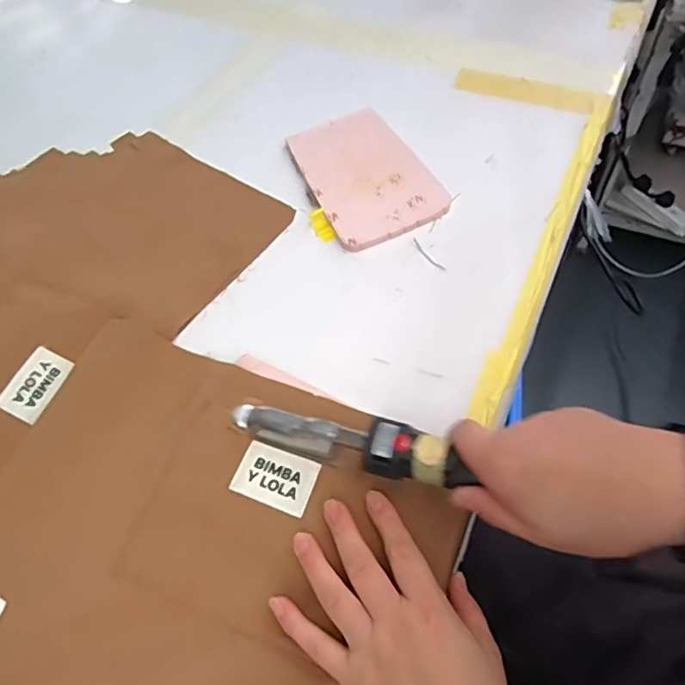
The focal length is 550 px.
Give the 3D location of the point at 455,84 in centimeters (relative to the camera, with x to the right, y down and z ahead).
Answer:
(13.4, -30.5, 65.5)

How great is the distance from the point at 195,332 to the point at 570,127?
17.58 inches

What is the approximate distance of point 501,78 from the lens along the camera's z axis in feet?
2.102

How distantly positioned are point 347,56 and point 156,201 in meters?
0.310

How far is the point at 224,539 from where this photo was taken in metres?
0.394

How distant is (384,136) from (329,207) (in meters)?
0.113

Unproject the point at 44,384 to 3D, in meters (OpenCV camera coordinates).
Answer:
(-0.252, 0.035, 0.468)

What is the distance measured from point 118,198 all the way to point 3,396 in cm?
23.5

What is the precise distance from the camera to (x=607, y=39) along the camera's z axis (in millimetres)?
666

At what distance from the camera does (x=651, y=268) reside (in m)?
1.314

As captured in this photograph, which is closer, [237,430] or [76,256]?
[237,430]

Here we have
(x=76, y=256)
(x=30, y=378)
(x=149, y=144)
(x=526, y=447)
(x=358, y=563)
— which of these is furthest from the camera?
(x=149, y=144)

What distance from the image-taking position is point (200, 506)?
0.410 m

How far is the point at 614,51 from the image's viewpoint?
648 millimetres

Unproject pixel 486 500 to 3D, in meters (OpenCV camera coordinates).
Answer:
(0.086, 0.095, 0.332)

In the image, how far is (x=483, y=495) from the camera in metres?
0.334

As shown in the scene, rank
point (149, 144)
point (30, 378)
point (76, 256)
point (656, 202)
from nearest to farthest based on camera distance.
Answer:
point (30, 378), point (76, 256), point (149, 144), point (656, 202)

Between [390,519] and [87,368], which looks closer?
[390,519]

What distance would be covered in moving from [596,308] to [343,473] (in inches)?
43.67

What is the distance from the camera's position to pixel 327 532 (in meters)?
0.386

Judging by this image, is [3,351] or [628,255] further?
[628,255]

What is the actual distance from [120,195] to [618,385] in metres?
1.138

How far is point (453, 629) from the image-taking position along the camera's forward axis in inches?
13.06
